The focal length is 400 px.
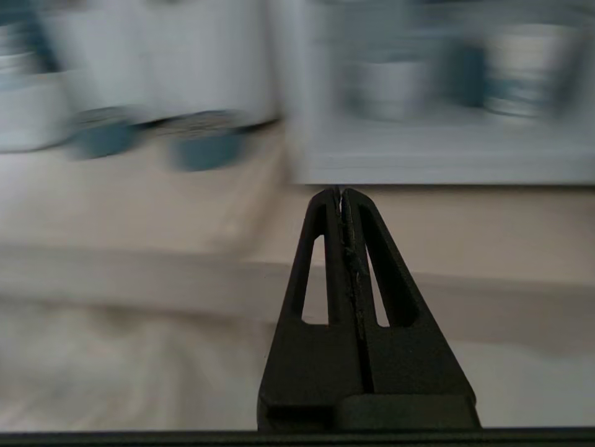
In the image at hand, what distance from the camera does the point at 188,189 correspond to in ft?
1.782

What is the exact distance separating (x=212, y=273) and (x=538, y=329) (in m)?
0.331

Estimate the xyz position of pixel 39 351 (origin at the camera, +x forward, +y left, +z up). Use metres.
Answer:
(0.837, 0.532, -0.263)

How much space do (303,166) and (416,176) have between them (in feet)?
0.430

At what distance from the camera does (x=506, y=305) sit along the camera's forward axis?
36.4 cm

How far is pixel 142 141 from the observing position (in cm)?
71.3

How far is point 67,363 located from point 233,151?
1.934ft

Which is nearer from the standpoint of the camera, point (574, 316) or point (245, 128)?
point (574, 316)

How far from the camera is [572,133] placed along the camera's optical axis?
43.3cm

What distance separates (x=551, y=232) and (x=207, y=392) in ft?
2.026

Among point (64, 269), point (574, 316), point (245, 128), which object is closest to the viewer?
point (574, 316)

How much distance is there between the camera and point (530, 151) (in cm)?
42.0

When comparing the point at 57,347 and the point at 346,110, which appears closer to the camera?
the point at 346,110

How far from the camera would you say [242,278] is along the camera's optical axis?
429 millimetres

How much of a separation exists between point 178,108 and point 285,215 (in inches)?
14.01

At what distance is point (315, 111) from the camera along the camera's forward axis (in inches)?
17.32

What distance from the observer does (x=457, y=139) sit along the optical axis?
45.7 cm

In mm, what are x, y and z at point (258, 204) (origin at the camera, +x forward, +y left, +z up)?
(450, 43, 22)

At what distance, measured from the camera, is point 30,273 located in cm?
51.7

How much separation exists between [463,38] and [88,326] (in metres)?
0.799

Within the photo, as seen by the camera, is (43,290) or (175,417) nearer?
(43,290)

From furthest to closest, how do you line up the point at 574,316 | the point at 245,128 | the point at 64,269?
the point at 245,128, the point at 64,269, the point at 574,316

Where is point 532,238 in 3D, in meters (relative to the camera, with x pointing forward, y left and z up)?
(0.382, -0.228, -0.014)
